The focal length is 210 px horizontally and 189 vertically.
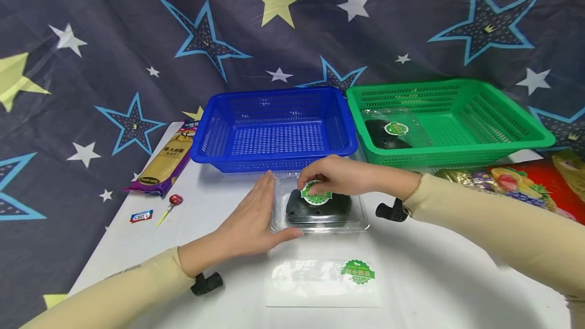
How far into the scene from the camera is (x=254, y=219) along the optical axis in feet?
1.091

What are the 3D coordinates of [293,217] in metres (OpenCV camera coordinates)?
(0.015, 0.111, 0.403)

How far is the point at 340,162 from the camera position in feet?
1.046

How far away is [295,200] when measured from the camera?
40.7 cm

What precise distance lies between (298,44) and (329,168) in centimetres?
33.0

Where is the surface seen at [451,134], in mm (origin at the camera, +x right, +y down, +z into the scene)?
(431, -87, 556)

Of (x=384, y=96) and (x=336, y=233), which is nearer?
(x=336, y=233)

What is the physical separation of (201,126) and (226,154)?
10.6 cm

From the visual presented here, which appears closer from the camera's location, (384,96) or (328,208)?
(328,208)

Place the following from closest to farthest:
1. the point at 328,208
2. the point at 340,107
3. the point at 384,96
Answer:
1. the point at 328,208
2. the point at 340,107
3. the point at 384,96

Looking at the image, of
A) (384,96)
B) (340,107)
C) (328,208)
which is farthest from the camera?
(384,96)

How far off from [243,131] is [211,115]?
107mm

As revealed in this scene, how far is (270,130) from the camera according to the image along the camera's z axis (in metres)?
0.622

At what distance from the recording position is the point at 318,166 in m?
0.338

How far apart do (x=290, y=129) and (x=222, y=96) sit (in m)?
0.211

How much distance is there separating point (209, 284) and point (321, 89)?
0.530 metres

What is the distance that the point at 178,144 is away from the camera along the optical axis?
22.91 inches

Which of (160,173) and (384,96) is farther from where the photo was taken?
(384,96)

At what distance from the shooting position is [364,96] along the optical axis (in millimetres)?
579

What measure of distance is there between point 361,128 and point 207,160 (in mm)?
331

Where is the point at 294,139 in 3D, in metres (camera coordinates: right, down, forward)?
(0.026, -0.077, 0.591)

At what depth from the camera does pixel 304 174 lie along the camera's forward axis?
0.363 meters

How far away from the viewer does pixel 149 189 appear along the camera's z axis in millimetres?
488
